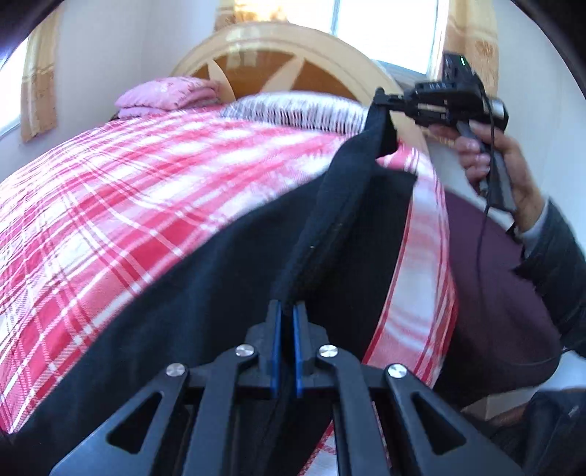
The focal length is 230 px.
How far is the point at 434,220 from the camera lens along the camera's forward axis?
233mm

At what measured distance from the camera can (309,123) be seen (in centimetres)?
66.0

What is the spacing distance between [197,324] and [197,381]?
78 millimetres

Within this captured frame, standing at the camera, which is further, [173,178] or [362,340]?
[173,178]

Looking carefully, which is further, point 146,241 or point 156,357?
point 146,241

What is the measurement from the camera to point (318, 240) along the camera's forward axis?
0.154m

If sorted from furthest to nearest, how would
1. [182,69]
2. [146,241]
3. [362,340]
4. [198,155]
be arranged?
[182,69] → [198,155] → [146,241] → [362,340]

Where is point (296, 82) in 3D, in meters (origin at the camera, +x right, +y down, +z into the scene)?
(0.051, -0.822, 0.875)

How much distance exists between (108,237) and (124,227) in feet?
0.082

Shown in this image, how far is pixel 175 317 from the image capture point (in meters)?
0.135

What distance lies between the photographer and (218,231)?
0.206 m

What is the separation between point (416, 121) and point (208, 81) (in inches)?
49.39

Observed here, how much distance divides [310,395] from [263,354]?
0.077 ft

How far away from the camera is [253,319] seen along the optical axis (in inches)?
5.68

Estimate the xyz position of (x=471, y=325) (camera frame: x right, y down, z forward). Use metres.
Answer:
(0.205, 0.083, 0.173)

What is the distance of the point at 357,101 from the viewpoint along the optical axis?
79.7cm

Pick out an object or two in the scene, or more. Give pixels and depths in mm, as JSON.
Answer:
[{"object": "pants", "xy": [226, 278], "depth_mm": 163}, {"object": "red-and-white plaid bed", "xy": [109, 205], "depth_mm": 254}]

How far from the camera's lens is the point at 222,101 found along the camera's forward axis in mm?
1130
